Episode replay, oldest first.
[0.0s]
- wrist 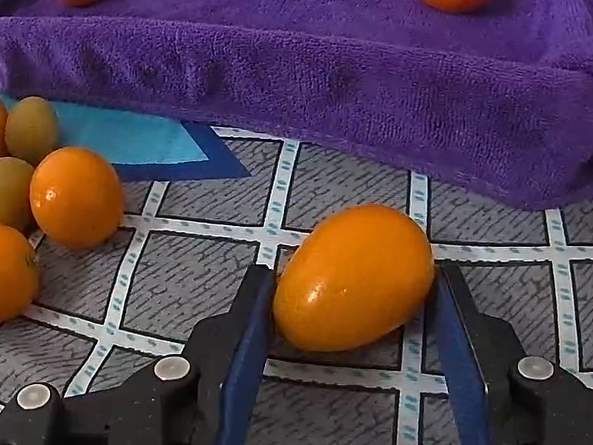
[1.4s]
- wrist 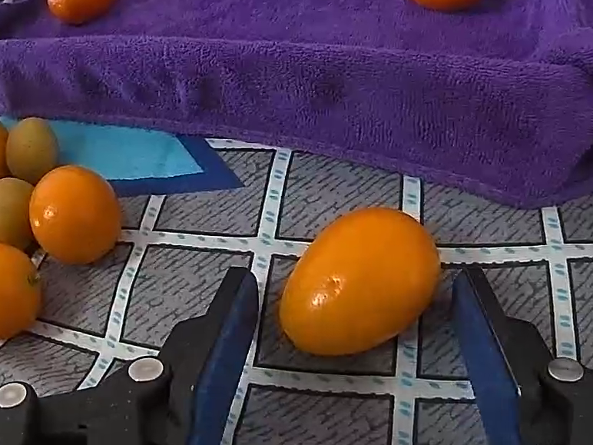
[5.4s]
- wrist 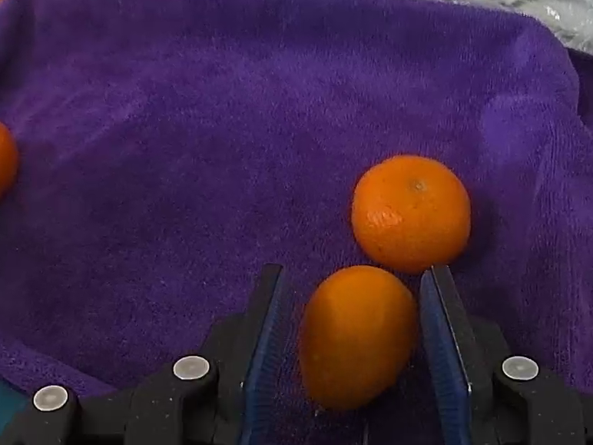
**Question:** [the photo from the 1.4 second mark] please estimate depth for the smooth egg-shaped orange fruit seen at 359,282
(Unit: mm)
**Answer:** approximately 101mm

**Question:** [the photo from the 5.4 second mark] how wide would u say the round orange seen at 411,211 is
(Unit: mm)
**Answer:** approximately 38mm

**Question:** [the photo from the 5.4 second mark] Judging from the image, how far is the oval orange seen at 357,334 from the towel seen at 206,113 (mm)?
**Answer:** approximately 140mm

